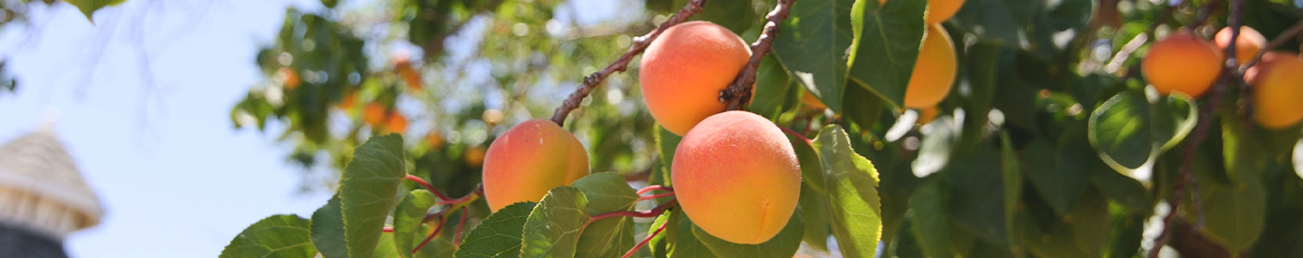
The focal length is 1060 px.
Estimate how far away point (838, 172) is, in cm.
37.5
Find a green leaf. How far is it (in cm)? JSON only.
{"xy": [1139, 127], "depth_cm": 60.5}
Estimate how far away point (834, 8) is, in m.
0.424
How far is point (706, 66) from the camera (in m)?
0.382
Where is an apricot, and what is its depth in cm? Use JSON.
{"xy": [737, 177], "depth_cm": 33.3}
